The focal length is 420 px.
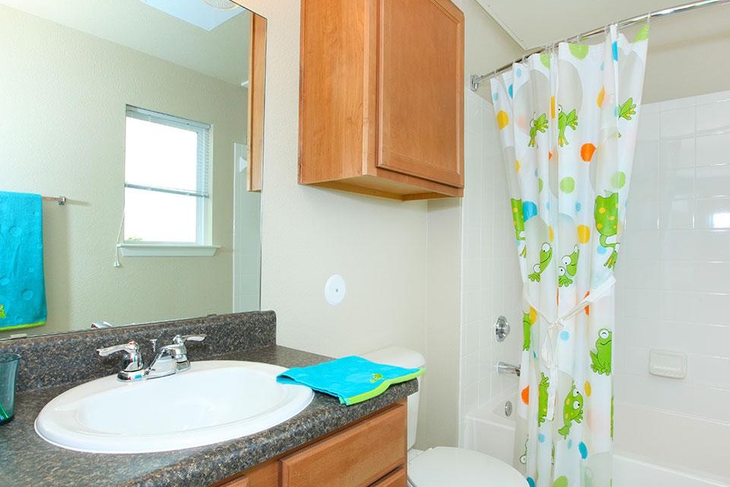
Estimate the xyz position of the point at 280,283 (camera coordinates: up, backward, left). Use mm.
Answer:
(-135, -1420, 280)

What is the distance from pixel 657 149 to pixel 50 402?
8.88 ft

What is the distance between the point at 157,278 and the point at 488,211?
1554 millimetres

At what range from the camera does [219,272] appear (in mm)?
1282

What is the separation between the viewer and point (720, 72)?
76.4 inches

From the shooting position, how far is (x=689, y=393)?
204 centimetres

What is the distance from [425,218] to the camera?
205 cm

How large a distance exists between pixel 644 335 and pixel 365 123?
6.51ft

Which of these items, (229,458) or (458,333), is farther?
(458,333)

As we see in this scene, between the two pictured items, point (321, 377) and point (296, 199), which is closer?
point (321, 377)

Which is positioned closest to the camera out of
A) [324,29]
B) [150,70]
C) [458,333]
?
[150,70]

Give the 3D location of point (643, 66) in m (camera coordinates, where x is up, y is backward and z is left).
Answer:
(0.64, -1.46, -1.00)

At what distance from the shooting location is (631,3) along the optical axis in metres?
1.86

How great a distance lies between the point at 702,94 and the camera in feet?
6.74

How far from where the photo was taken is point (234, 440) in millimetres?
650

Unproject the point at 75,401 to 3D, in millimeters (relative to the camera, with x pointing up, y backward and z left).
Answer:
(-299, -815, 545)

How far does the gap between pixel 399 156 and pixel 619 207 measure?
32.6 inches

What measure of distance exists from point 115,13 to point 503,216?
184 centimetres

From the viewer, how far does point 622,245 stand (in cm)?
230

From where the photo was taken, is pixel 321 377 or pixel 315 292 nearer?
pixel 321 377

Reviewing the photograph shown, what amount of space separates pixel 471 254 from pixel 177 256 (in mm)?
1287

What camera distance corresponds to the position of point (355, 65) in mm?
1305

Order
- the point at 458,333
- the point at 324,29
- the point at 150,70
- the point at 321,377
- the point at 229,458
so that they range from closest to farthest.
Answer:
1. the point at 229,458
2. the point at 321,377
3. the point at 150,70
4. the point at 324,29
5. the point at 458,333
